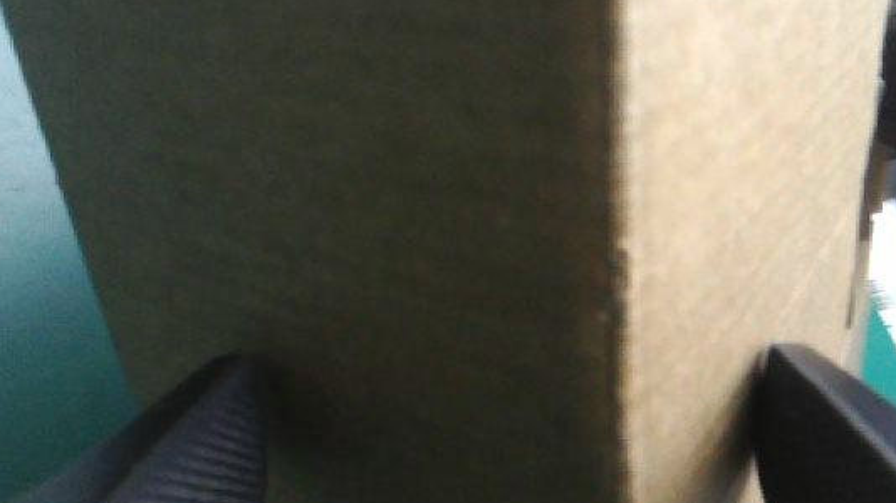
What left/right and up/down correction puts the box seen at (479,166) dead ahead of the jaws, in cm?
left by 0.4; up by 4.5

